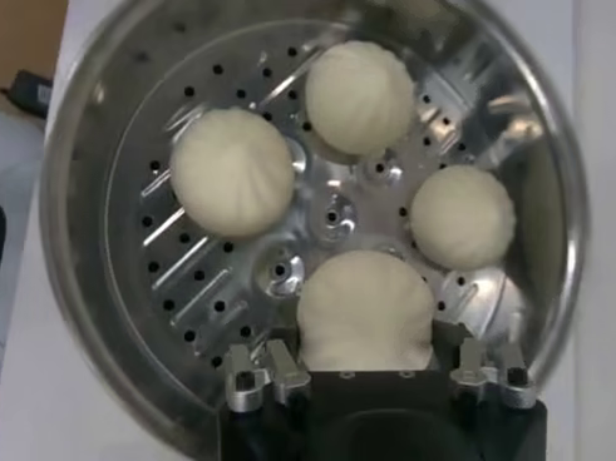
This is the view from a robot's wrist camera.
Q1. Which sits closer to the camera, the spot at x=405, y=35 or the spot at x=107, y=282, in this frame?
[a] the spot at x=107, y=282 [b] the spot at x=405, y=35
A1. [a] the spot at x=107, y=282

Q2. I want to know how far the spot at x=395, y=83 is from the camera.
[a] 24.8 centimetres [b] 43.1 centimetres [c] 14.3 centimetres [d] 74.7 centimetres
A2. [a] 24.8 centimetres

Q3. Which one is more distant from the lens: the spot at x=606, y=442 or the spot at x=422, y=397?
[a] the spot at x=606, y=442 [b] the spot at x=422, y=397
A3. [a] the spot at x=606, y=442

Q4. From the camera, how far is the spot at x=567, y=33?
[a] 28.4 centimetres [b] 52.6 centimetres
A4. [b] 52.6 centimetres

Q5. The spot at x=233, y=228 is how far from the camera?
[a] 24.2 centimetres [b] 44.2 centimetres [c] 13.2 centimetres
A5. [a] 24.2 centimetres

